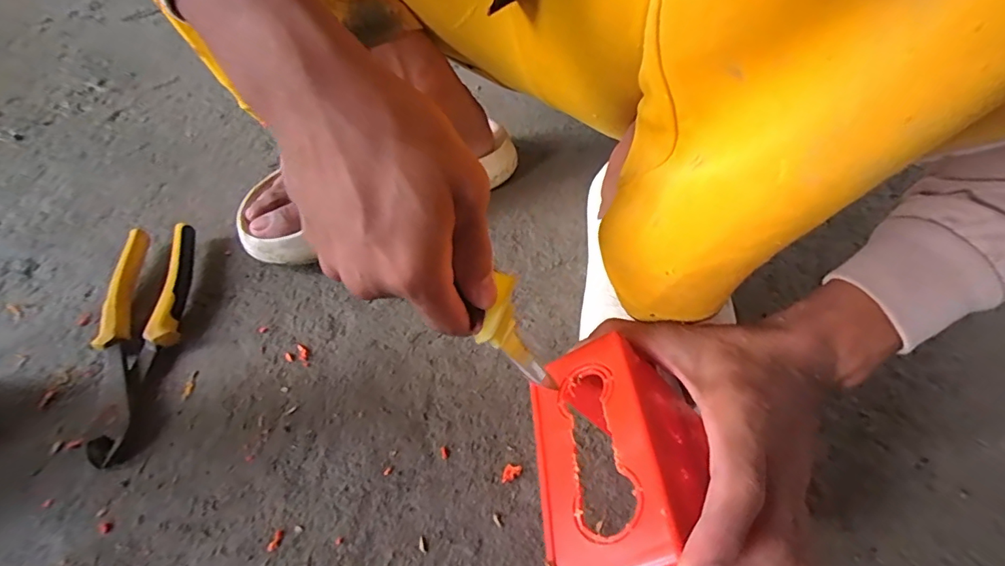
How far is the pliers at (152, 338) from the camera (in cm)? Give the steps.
Edges: (175, 224), (104, 469)
True span across the view ≈ 19.6 cm
Apparent span = √((175 − 104)² + (469 − 224)²) = 255 px
Focal length ≈ 500 px
Depth = focal length × true span / apparent span = 500 × 19.6 / 255 = 38.4 cm
